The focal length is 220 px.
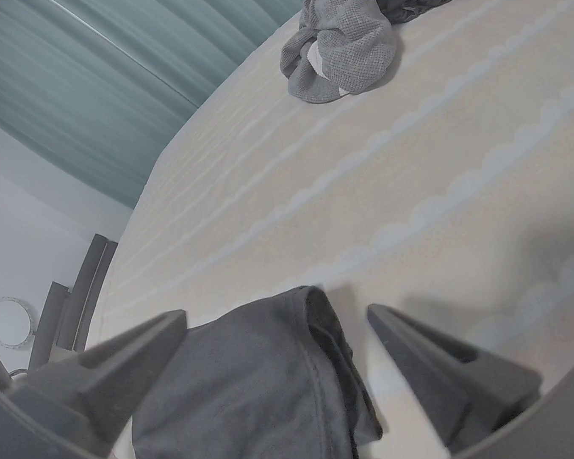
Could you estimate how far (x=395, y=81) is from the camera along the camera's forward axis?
0.579 ft

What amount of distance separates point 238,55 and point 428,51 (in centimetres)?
137.2

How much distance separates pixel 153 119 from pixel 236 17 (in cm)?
98.0

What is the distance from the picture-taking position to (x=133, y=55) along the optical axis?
0.958 m

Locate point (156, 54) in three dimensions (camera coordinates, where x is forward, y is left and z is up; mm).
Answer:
(996, 832, 1104)

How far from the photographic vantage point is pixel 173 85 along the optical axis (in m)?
1.199

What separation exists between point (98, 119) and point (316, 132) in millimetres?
2048

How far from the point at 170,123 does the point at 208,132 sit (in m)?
1.220

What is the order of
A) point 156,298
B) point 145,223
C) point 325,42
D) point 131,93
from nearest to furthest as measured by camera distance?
point 325,42
point 156,298
point 145,223
point 131,93

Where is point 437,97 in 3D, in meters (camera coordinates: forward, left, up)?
(0.139, -0.125, 0.103)

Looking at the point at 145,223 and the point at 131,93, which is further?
the point at 131,93

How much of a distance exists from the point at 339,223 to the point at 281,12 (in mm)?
1429

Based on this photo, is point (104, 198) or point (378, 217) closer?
point (378, 217)

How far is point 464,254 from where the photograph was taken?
0.330ft

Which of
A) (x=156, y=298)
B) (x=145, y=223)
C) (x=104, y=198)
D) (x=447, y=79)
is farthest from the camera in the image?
(x=104, y=198)

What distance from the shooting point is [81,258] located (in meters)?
1.822

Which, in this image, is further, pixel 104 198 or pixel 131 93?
pixel 104 198

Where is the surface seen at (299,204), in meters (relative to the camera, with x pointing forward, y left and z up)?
(0.200, -0.012, 0.022)

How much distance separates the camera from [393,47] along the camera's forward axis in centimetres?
17.0

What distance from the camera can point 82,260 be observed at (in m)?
1.820

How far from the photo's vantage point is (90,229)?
1794 millimetres

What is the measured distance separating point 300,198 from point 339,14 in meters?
0.200

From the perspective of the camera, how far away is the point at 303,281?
164mm
